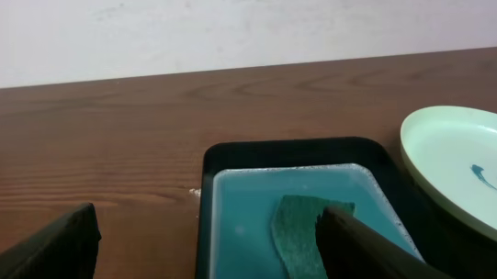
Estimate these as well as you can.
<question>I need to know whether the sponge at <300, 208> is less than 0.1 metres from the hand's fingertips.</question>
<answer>No</answer>
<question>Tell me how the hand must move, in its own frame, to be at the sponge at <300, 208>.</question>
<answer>Right: 0.082 metres, then down: 0.118 metres, then forward: 0.128 metres</answer>
